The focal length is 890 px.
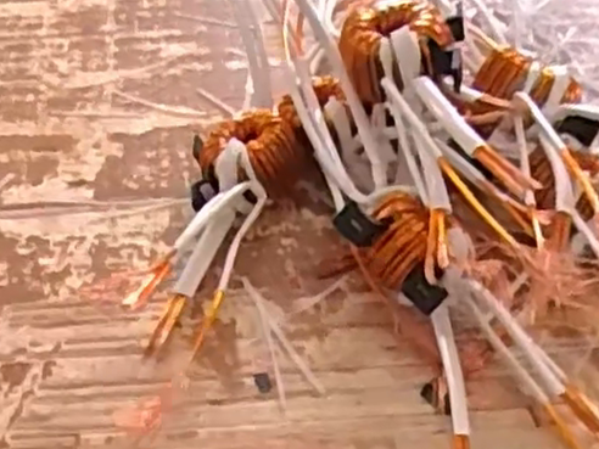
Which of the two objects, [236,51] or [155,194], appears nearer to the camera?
[155,194]

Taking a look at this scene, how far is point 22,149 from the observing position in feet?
2.923

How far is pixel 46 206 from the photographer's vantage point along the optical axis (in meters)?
0.826

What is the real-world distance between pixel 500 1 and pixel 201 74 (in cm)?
38.1

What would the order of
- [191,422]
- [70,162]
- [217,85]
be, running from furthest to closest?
1. [217,85]
2. [70,162]
3. [191,422]

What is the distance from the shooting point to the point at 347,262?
76.2cm

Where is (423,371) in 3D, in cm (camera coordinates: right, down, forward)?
(9.3, 11.1, 68.1)

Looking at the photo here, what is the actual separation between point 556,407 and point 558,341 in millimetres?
67

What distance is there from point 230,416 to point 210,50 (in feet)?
1.748

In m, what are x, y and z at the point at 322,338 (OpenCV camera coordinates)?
(0.018, 0.091, 0.713)

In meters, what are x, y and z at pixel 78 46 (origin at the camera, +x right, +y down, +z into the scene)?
(-0.270, -0.217, 1.063)

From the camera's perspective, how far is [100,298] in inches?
28.74

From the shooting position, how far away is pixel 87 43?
3.498 feet

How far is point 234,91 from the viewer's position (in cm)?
97.8

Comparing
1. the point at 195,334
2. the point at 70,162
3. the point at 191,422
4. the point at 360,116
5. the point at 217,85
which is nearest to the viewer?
the point at 191,422

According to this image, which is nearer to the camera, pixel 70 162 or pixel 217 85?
pixel 70 162

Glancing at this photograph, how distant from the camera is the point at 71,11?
1.117 meters

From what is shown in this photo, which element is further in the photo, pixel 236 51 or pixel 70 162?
pixel 236 51

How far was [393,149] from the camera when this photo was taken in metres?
0.841

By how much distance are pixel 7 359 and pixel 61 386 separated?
0.054m

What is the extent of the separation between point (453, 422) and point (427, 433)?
20mm

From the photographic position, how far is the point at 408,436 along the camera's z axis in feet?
2.099

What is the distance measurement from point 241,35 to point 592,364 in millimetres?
582
